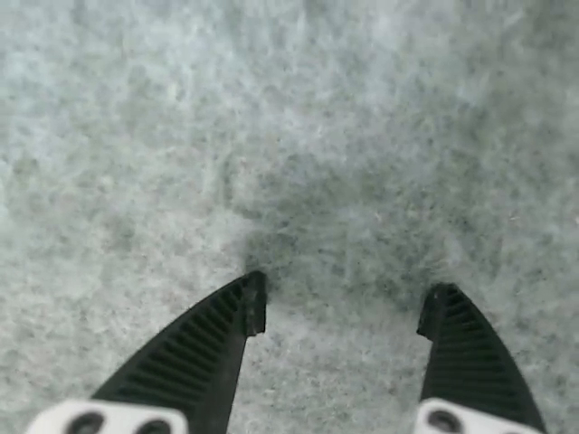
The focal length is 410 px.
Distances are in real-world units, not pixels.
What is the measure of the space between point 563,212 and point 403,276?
4.7 centimetres

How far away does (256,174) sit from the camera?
10.9cm

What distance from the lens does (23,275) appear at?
0.117 metres

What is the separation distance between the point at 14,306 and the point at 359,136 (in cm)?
11.1

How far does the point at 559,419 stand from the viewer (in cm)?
13.6

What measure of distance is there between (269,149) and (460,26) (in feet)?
0.182

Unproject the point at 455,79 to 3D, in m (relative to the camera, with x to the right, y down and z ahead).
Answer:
(0.040, -0.035, 0.103)

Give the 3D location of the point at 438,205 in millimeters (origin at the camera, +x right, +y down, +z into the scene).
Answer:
(39, -3, 113)

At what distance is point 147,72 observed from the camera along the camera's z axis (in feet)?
0.332

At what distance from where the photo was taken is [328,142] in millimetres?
107

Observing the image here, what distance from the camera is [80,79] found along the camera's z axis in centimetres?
10.1

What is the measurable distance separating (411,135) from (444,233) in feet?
0.098

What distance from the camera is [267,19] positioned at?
98 millimetres

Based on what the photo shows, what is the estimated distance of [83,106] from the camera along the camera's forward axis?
103 mm

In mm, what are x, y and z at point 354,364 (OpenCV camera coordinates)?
(18, 46, 128)

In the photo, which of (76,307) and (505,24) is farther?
(76,307)

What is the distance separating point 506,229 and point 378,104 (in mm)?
51

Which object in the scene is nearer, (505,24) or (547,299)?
(505,24)

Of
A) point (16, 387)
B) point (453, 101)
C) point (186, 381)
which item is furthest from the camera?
point (16, 387)

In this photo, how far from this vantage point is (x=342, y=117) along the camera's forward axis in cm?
10.5

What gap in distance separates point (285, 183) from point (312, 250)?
0.069ft

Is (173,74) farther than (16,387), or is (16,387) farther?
(16,387)

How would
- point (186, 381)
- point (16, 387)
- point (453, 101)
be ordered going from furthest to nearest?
point (16, 387) > point (453, 101) > point (186, 381)
